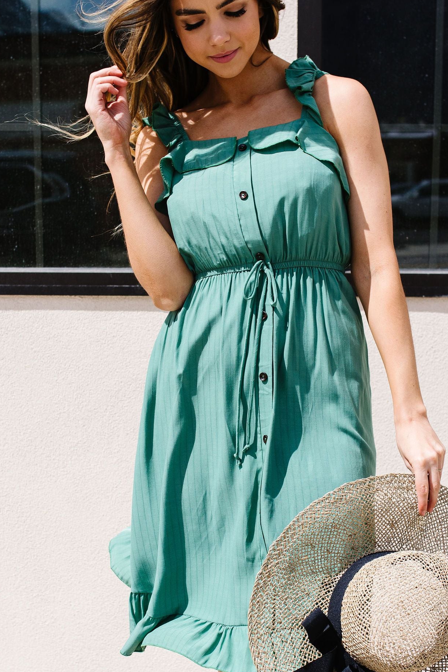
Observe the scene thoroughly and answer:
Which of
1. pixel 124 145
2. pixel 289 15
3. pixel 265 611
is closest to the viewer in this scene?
pixel 265 611

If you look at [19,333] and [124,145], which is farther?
[19,333]

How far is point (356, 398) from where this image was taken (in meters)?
1.72

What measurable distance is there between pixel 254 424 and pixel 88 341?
96cm

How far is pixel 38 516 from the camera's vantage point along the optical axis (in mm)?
2556

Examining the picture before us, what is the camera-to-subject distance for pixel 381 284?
1.70 metres

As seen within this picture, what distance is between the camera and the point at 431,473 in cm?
152

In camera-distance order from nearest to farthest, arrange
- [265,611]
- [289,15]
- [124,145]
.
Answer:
[265,611]
[124,145]
[289,15]

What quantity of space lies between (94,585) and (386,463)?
944 mm

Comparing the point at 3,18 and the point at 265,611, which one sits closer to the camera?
the point at 265,611

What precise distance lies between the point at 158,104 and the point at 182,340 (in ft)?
1.72

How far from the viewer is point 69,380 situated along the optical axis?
8.28 feet

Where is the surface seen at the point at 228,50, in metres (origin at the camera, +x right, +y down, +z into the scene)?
(0.01, -0.57, 1.72)

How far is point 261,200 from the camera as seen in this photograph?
168cm

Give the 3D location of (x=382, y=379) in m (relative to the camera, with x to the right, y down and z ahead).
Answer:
(0.46, 0.13, 2.46)

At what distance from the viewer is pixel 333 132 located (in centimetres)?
174

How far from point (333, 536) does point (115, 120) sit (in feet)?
3.14

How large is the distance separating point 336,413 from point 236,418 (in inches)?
7.8

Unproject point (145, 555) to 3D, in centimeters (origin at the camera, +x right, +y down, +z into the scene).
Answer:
(-17, 47, 183)

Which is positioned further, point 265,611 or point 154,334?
point 154,334

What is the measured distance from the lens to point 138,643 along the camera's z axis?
5.88ft

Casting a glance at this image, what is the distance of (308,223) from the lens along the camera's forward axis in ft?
5.51

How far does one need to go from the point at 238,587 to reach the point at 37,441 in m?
1.05
